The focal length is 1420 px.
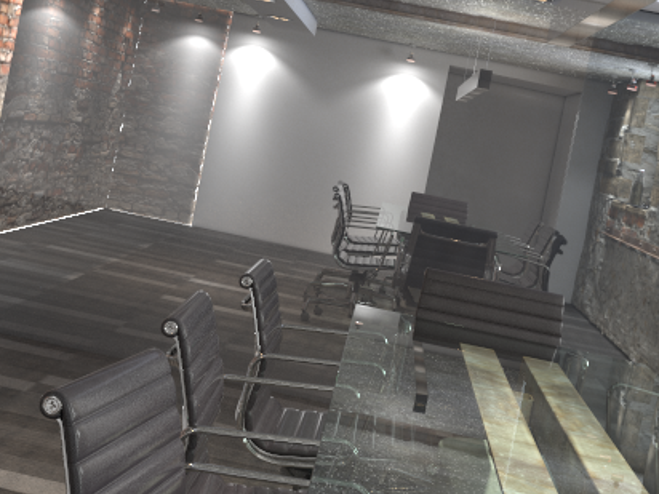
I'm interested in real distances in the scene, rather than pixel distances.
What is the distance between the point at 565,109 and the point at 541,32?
360mm

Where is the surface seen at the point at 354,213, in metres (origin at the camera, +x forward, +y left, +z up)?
(6.47, -0.11, 0.15)

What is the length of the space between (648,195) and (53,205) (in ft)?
8.84

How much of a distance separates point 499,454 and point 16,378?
11.2 feet

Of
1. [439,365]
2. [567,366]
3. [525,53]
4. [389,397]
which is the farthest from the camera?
[525,53]

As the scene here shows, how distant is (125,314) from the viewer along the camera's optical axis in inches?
258

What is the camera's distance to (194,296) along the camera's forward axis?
3016 mm

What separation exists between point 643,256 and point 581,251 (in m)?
0.27

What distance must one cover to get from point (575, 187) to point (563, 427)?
3.39m

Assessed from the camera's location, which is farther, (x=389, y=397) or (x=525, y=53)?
(x=525, y=53)

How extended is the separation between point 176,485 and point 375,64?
14.2ft

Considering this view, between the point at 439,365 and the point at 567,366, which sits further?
the point at 567,366

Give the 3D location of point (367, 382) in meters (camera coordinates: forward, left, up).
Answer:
(3.15, -0.08, -0.30)

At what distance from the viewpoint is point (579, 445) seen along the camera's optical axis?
2947mm

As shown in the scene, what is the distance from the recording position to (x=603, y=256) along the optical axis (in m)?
6.40

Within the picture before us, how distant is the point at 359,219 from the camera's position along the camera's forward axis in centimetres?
647

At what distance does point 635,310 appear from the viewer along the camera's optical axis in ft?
21.0

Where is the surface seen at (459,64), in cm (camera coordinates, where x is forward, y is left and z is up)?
(639, -59, 82)

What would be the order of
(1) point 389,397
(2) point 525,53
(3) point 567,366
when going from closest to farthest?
(1) point 389,397 → (3) point 567,366 → (2) point 525,53

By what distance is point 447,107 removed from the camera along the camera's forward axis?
6.41 meters

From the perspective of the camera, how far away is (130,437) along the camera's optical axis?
6.85 ft

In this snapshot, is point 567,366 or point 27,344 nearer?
point 567,366

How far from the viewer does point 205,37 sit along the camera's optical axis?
6.44 metres
